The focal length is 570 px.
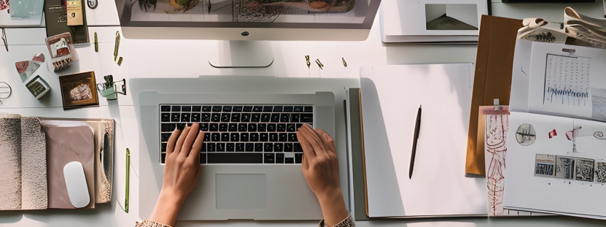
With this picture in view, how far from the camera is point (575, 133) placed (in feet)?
4.01

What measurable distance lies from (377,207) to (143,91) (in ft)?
1.75

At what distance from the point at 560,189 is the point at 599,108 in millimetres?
191

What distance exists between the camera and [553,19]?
1.33 m

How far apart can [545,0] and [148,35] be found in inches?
33.8

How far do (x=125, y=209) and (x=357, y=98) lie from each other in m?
0.53

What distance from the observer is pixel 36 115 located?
1137 mm

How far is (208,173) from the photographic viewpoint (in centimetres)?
112

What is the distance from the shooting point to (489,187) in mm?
1191

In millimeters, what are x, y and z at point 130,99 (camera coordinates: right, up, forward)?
(-362, 29, 1167)

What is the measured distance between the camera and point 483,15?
127 centimetres

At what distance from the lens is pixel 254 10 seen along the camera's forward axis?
3.48 feet

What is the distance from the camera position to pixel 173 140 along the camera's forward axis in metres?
1.12

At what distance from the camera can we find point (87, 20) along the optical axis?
119cm

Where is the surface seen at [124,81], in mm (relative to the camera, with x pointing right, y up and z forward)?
(-377, 68, 1175)

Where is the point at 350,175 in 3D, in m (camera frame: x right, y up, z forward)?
(0.09, -0.13, 1.18)

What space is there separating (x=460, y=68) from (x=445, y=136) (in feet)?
0.50

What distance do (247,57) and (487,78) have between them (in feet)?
1.65
